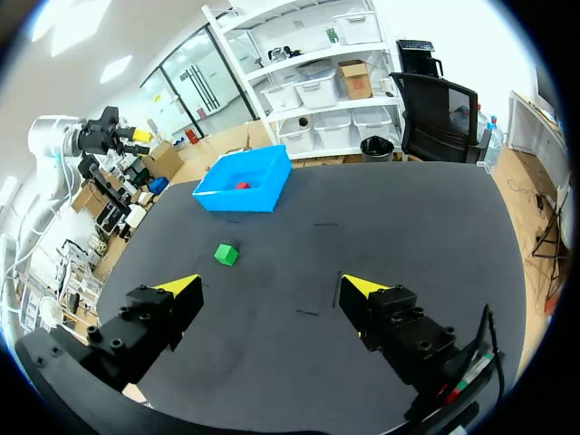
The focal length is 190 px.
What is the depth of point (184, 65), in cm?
265.6
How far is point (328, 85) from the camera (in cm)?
104.5
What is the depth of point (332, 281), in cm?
26.6
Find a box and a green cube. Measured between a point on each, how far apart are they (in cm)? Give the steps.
Box: pixel (263, 198), depth ≈ 38.6 cm
Green cube: pixel (225, 256), depth ≈ 34.4 cm
Gap in the image plane ≈ 13.1 cm
Depth gap = 38.6 - 34.4 = 4.2 cm
Total distance = sqrt(gap in the image plane^2 + depth gap^2) = sqrt(13.1^2 + 4.2^2) = 13.8 cm
